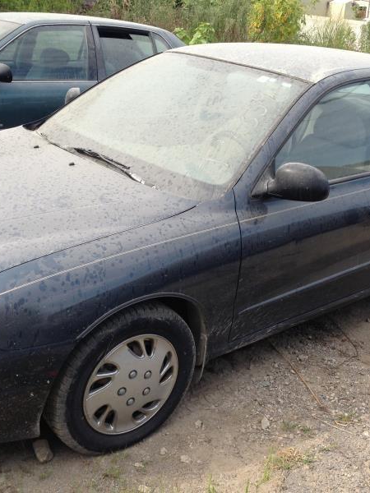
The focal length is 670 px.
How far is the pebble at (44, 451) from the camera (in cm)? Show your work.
Endpoints: (37, 439), (47, 462)
Actual span: about 10.7 cm
Span in the image = sqrt((47 - 37)^2 + (462 - 439)^2) = 25 px
Depth = focal length * actual span / span in the image = 670 * 10.7 / 25 = 286.8 cm
